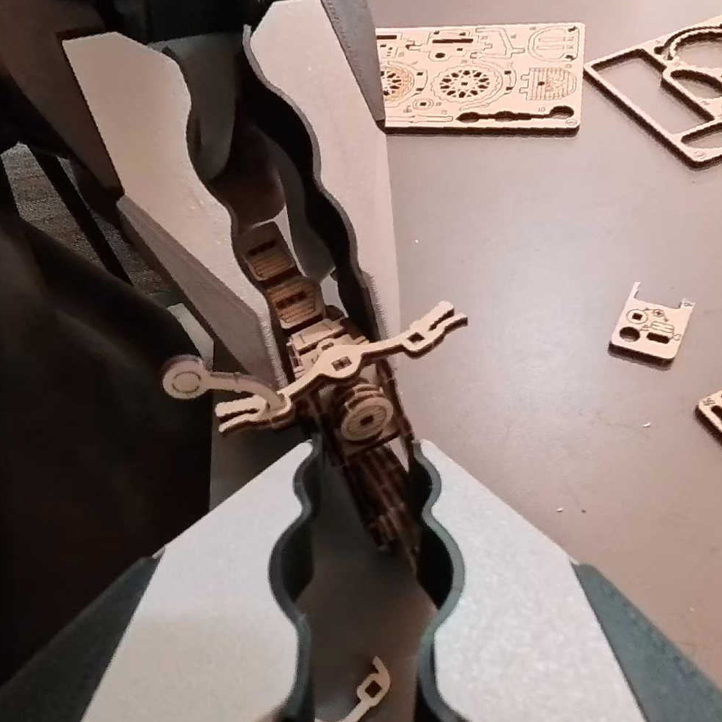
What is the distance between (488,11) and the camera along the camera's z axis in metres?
0.379

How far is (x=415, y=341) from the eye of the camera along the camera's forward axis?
14.2 centimetres

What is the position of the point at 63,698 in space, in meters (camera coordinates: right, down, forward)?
(-0.036, 0.041, 0.064)

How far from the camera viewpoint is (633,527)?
0.550ft

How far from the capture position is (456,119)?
0.312 meters

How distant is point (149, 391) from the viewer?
223 millimetres

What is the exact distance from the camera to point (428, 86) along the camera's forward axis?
1.092 ft

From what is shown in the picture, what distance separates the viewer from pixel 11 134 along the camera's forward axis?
10.69 inches

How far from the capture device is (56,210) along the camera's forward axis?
4.983 ft

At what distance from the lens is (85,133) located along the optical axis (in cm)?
15.6
